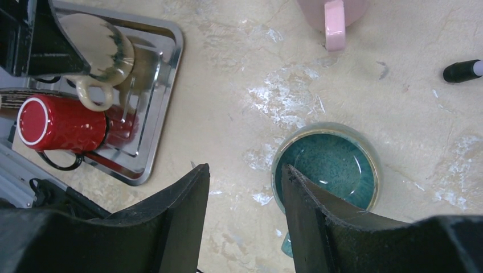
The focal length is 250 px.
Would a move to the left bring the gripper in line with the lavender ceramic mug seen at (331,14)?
no
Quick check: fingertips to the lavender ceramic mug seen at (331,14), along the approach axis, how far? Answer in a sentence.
It's 12.4cm.
